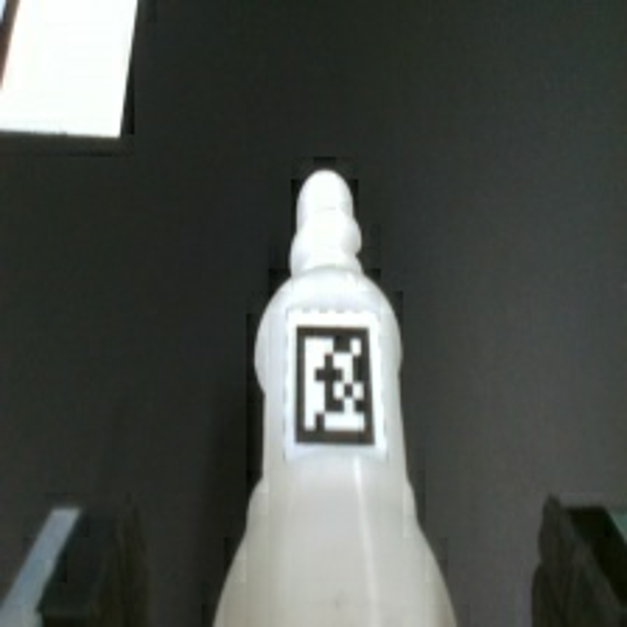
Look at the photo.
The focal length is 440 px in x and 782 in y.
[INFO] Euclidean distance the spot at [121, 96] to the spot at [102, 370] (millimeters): 70
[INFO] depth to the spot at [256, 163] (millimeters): 181
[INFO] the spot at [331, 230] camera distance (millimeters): 139
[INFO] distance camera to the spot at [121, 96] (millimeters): 186
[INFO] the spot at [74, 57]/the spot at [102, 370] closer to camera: spot at [102, 370]
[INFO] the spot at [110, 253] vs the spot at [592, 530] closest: spot at [592, 530]
